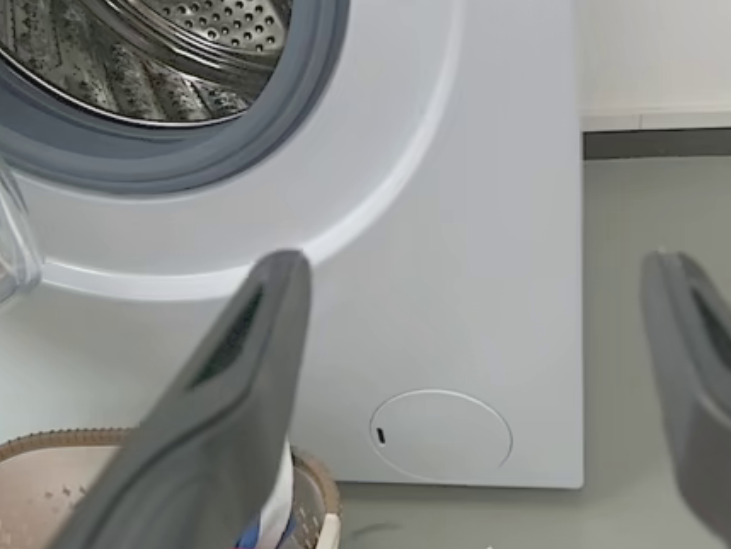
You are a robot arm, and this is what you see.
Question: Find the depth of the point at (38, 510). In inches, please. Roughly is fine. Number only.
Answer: 27

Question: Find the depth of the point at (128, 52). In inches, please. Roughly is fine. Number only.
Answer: 36

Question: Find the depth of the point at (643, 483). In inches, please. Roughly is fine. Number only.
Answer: 28

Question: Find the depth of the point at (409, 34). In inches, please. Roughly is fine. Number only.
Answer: 19

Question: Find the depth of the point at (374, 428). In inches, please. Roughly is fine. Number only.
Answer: 27

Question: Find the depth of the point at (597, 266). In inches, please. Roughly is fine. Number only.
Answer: 38

